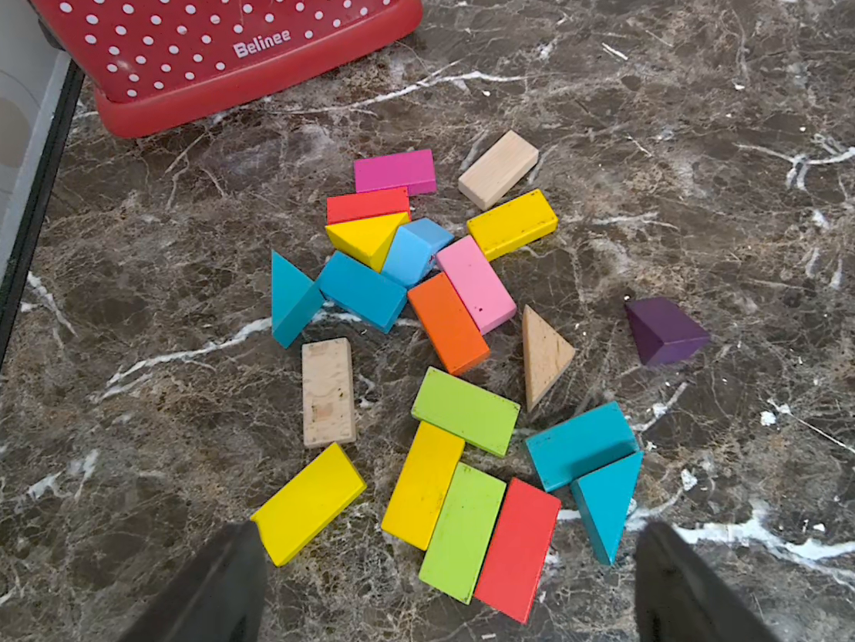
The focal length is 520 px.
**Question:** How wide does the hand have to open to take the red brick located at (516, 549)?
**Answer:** 0.030 m

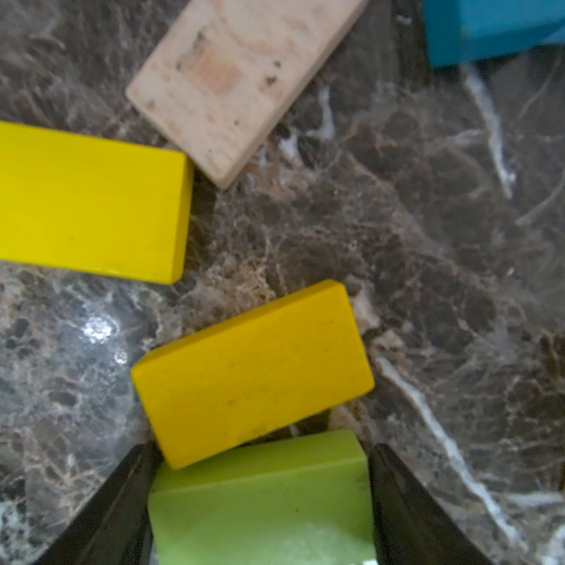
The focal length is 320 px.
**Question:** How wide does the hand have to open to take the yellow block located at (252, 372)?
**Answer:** 0.031 m

